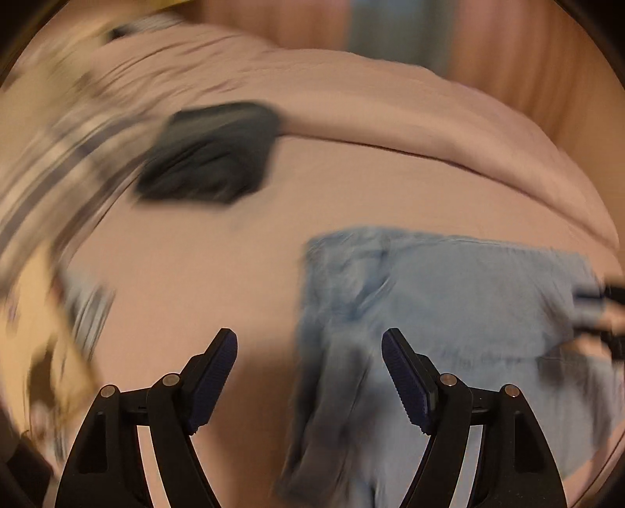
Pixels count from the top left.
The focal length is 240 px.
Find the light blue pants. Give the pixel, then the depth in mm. x=461, y=297, 231 mm
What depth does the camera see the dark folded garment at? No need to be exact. approx. 264 mm
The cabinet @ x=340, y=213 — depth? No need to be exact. not in frame
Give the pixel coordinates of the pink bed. x=391, y=188
